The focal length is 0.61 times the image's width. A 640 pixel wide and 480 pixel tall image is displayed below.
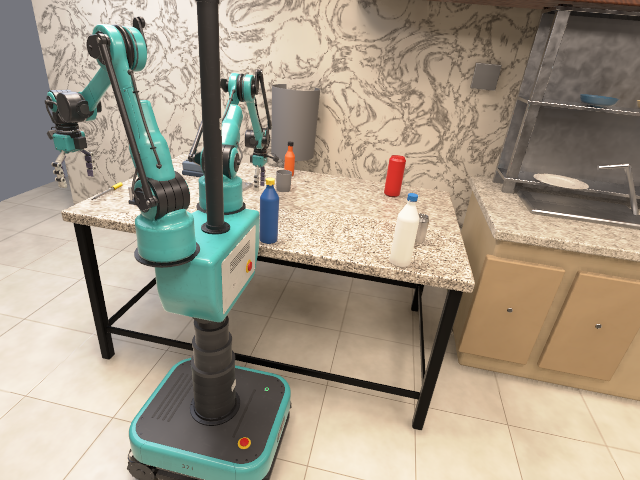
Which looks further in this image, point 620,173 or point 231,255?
point 620,173

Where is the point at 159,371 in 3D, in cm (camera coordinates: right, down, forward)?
(-82.8, 67.8, 205.1)

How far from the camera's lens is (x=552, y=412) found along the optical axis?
2.030 m

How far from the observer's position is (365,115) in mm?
2718

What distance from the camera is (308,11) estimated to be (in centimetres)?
251.6

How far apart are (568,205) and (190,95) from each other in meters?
2.567

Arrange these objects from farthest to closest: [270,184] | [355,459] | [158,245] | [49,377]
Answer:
[49,377]
[355,459]
[270,184]
[158,245]

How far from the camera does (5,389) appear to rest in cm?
187.5

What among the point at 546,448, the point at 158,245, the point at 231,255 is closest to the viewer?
the point at 158,245

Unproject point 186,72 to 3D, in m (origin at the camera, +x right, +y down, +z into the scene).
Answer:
(-0.952, -1.194, 2.834)

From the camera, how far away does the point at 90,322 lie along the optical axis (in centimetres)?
233.6

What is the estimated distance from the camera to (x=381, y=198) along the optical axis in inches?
85.45

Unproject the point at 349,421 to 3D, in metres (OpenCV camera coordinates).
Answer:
(0.139, 0.858, 1.878)

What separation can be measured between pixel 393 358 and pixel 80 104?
191.9 centimetres

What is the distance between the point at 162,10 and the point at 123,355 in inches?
88.20

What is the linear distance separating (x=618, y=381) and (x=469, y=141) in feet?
5.321

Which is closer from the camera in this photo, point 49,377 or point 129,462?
point 129,462

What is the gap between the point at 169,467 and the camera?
1447mm

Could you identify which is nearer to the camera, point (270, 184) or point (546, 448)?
point (270, 184)

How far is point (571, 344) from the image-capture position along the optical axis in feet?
6.686

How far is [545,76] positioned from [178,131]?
2458mm

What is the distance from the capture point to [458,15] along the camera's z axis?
93.26 inches

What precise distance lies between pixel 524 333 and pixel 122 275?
101.12 inches
